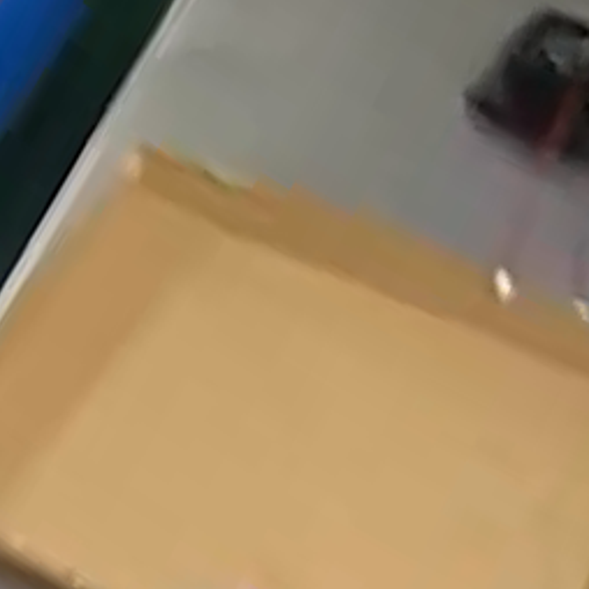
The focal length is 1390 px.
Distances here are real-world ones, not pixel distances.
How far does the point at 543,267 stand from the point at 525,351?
134 millimetres

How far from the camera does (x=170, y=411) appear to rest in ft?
2.376

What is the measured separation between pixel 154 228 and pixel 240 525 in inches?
6.26

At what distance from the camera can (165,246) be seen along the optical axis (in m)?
0.727

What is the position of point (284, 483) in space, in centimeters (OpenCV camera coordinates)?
(-0.6, 9.5, 71.0)

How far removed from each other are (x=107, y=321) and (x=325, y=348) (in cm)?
11.6

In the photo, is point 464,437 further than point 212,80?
No

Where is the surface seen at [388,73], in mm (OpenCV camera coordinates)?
(57, -135, 848)

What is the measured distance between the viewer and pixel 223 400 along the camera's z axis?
0.722 m

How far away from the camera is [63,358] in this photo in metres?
0.730

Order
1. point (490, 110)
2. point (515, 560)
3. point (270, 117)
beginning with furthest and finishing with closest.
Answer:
1. point (270, 117)
2. point (490, 110)
3. point (515, 560)

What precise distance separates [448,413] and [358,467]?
0.052 m

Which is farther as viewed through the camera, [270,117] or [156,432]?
[270,117]

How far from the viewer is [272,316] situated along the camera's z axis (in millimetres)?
723

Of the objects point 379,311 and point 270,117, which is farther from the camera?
point 270,117

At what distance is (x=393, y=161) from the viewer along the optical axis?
855mm

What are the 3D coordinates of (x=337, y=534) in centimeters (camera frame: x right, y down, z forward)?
(2.1, 11.7, 69.8)

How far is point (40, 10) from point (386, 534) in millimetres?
1376

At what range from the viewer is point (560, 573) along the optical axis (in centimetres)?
66.1

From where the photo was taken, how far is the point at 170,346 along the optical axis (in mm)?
726

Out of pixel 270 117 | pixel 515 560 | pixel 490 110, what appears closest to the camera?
pixel 515 560

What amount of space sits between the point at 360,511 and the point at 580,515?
0.343 feet

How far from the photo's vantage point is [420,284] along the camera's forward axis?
2.399ft
